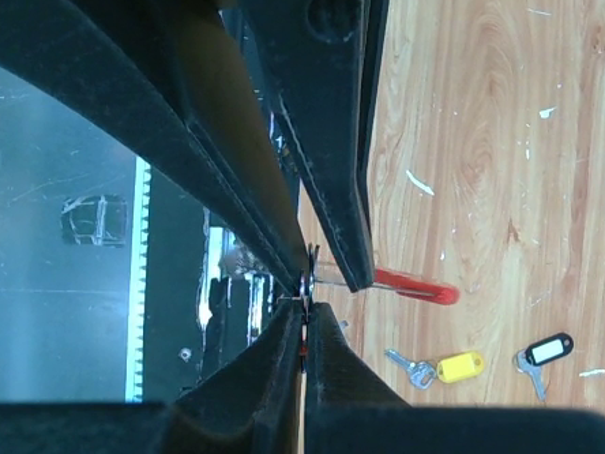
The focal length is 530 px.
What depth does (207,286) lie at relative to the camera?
489 millimetres

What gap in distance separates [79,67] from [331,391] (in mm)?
62

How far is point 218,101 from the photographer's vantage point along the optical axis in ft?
0.343

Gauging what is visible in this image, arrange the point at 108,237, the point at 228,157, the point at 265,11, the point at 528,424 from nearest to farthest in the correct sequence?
the point at 528,424, the point at 265,11, the point at 228,157, the point at 108,237

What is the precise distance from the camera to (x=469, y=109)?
49.0cm

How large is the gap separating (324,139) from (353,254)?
0.037 metres

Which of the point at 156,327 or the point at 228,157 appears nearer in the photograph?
the point at 228,157

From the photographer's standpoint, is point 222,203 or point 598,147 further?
point 598,147

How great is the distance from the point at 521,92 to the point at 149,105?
47.4 centimetres

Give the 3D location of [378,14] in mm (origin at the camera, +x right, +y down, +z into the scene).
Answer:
(19, -53, 134)

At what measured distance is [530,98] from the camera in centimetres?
48.9

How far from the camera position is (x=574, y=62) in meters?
0.489

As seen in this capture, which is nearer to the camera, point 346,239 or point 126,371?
point 346,239

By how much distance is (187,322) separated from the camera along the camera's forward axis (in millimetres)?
489

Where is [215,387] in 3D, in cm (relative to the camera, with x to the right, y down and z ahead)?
(-1.4, 2.6, 8.6)

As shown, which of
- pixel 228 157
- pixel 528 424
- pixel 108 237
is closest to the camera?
pixel 528 424

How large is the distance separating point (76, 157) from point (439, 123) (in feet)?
1.086

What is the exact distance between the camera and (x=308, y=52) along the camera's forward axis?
3.27 inches

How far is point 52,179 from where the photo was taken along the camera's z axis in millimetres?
487

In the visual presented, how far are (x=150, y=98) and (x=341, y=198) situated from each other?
0.138ft

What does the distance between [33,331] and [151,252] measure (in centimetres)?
13.0

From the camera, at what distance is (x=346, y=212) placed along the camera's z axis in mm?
113

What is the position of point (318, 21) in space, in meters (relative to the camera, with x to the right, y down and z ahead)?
(0.002, -0.030, 0.079)
